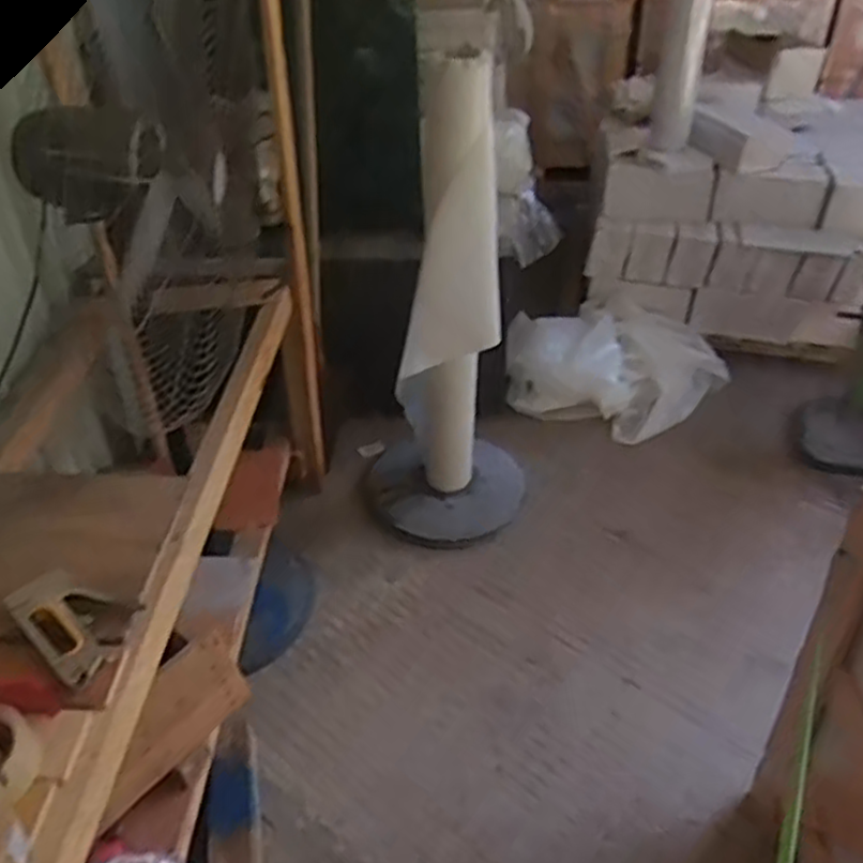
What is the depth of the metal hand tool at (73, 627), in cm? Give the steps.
Opposite edges: (44, 574), (112, 662)
Physical size parallel to the image plane ≈ 13.6 cm
Size in pixels = √((112 − 44)² + (662 − 574)²) = 111 px
Focal length ≈ 820 px
Distance from the camera = focal length × physical size ÷ size in pixels = 820 × 13.6 ÷ 111 = 100.5 cm
